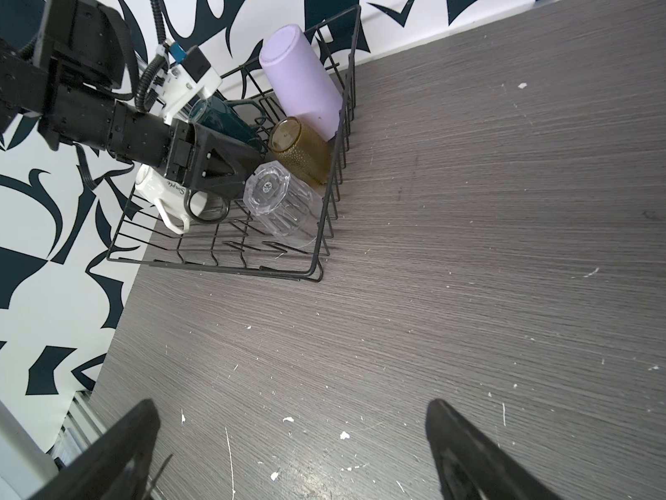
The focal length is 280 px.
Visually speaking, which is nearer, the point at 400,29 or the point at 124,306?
the point at 400,29

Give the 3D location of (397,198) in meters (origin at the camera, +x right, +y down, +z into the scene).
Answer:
(0.080, -0.062, 0.378)

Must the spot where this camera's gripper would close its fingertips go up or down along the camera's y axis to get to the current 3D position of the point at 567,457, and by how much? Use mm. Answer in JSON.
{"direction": "down", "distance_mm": 97}

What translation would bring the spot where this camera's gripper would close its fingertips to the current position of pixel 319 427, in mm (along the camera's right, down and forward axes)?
(-10, 142, 231)

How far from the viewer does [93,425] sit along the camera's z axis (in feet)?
1.606

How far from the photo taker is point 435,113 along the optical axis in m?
0.396

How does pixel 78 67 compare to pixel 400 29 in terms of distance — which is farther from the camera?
pixel 400 29

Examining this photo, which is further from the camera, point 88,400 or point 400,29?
point 88,400

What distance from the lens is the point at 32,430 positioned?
1.632ft

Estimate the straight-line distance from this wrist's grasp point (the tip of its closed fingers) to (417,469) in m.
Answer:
0.245

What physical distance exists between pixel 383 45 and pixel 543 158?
1.018 ft

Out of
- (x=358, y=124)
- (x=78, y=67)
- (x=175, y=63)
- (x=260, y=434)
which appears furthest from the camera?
(x=358, y=124)

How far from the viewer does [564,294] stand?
0.275 metres

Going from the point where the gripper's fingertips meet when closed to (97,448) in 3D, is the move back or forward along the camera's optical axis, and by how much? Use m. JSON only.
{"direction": "back", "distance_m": 0.036}

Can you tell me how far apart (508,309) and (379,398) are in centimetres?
15.2

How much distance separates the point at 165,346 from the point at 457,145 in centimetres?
56.4

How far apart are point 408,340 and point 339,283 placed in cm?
10.7

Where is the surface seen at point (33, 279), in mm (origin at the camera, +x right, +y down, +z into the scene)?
(-604, 55, 485)

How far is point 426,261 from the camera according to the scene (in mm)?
335

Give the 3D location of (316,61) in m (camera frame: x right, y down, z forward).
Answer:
(-0.023, -0.222, 0.355)

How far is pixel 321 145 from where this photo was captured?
1.233 ft

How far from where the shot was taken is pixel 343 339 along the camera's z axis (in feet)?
1.139

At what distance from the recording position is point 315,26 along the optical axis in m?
0.465

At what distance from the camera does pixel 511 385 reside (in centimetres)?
26.8

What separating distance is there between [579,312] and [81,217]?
82.1cm

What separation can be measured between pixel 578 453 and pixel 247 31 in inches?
27.28

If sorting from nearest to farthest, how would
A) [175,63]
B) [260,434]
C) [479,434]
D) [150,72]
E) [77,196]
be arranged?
[479,434]
[150,72]
[175,63]
[260,434]
[77,196]
